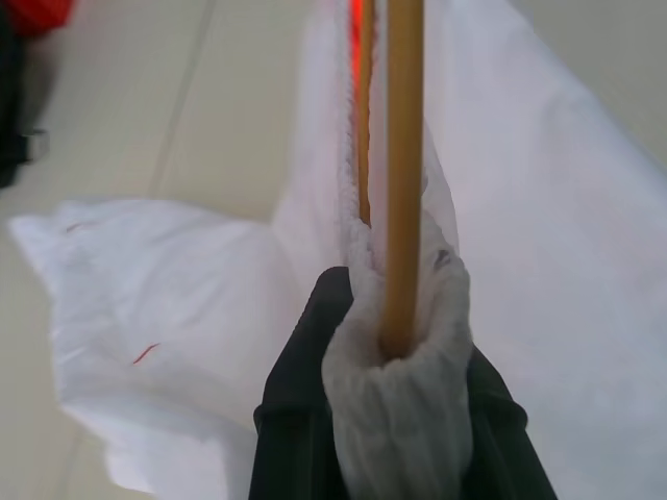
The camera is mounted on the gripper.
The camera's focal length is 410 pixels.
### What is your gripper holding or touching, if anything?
A bunched piece of whitish fabric

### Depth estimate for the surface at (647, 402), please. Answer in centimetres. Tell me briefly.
About 16 cm from the camera.

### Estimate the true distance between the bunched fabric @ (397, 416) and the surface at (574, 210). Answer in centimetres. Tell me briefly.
16 cm

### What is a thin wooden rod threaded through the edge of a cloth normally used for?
Hanging or supporting the cloth

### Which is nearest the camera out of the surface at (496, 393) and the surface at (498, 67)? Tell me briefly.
The surface at (496, 393), it seems.

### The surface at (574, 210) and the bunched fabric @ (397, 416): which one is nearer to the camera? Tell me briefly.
Going with the bunched fabric @ (397, 416).

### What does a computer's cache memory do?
It keeps frequently used data close at hand so the computer can get to it faster.

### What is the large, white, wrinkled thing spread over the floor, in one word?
Fabric

